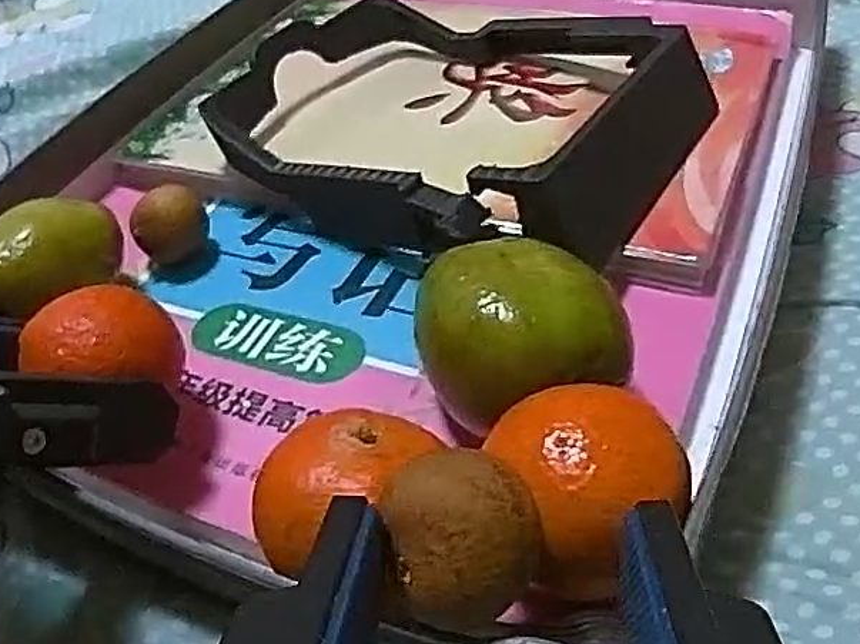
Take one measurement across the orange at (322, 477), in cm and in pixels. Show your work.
Physical size ≈ 3.3 cm
Opposite edges: (256, 536), (394, 415)
Size in the image = √((394 − 256)² + (536 − 415)²) = 184 px
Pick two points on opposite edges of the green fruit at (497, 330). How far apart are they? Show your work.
Physical size ≈ 4.2 cm
Opposite edges: (420, 357), (613, 290)
Size in the image = √((613 − 420)² + (357 − 290)²) = 204 px
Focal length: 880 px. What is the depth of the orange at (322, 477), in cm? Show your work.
Distance = focal length × physical size ÷ size in the image = 880 × 3.3 ÷ 184 = 15.8 cm
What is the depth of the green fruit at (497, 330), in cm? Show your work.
Distance = focal length × physical size ÷ size in the image = 880 × 4.2 ÷ 204 = 18.1 cm
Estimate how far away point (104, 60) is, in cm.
33.6
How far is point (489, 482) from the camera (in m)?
0.127
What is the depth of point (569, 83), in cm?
29.4
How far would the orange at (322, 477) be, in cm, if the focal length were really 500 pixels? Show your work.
Distance = focal length × physical size ÷ size in the image = 500 × 3.3 ÷ 184 = 9.0 cm
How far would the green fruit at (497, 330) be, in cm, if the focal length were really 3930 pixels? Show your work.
Distance = focal length × physical size ÷ size in the image = 3930 × 4.2 ÷ 204 = 80.9 cm
